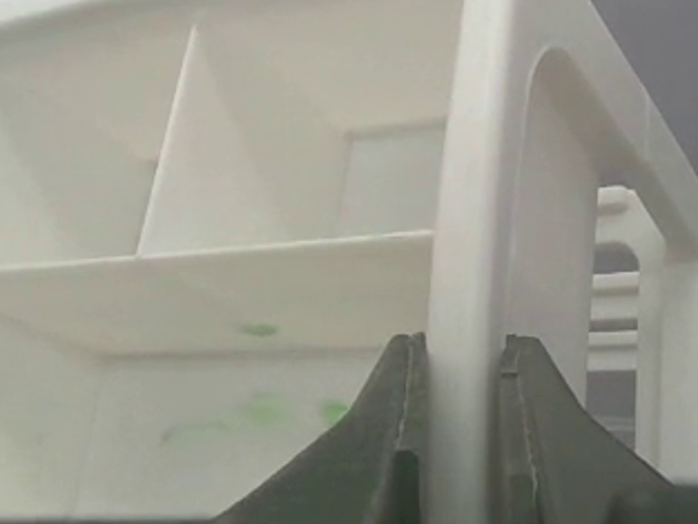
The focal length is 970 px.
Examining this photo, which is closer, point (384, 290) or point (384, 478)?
point (384, 478)

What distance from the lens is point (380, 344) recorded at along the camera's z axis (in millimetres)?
223

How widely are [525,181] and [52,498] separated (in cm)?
16.9

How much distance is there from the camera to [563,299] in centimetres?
16.9

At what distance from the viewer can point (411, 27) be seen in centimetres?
19.7

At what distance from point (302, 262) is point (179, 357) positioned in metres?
0.083

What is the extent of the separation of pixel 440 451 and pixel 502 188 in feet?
0.130

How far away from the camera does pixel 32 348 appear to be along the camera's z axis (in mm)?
264

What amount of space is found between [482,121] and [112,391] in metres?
0.161

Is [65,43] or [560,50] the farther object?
[65,43]

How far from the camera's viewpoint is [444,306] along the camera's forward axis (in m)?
0.137

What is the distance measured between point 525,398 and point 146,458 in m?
0.169

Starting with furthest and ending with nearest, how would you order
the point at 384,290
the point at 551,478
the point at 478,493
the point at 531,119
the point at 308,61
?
the point at 308,61 > the point at 384,290 > the point at 531,119 > the point at 478,493 > the point at 551,478

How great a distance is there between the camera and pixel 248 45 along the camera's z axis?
0.217 meters

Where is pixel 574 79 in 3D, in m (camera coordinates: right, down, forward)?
(0.041, -0.033, 0.170)

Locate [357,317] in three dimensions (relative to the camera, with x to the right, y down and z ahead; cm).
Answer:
(0.3, 1.2, 20.9)

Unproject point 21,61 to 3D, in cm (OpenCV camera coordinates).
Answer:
(-7.7, -4.8, 24.3)

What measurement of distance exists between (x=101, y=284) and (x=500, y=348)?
4.59 inches

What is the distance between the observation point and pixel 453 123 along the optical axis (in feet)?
0.481

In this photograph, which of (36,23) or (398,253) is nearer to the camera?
(398,253)

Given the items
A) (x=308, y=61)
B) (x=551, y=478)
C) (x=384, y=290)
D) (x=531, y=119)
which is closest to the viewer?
(x=551, y=478)

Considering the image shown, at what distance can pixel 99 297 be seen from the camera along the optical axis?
9.17 inches

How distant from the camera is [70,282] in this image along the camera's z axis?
0.745 ft
